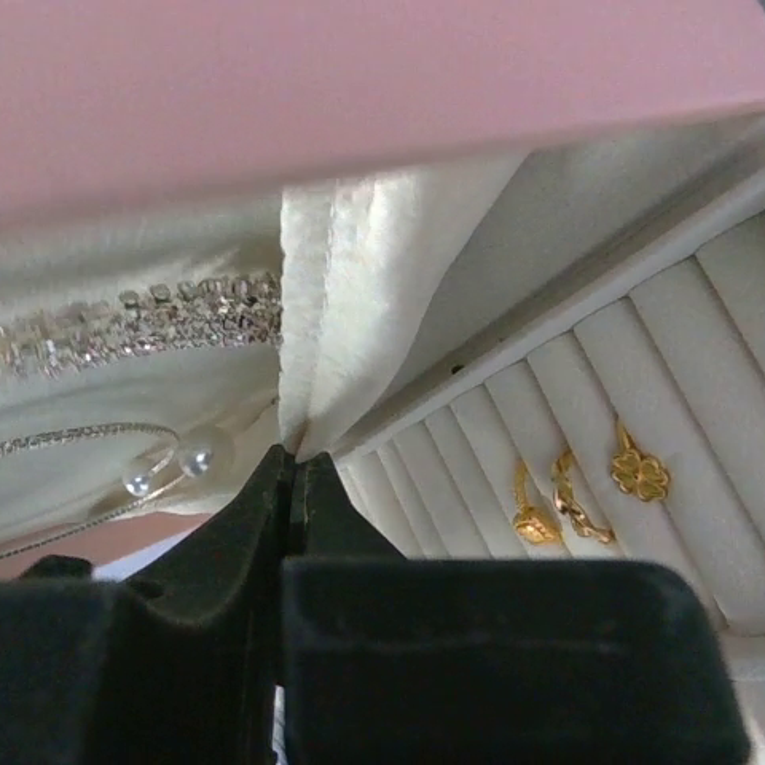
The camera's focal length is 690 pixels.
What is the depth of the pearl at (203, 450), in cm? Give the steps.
True span ≈ 1.4 cm
Edges: (175, 457), (232, 445)
Span in pixels = √((232 - 175)² + (457 - 445)²) = 58 px
Depth = focal length · true span / span in pixels = 690 · 1.4 / 58 = 16.7 cm
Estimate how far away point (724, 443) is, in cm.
10.4
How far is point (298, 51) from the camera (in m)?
0.065
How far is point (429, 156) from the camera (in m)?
0.068
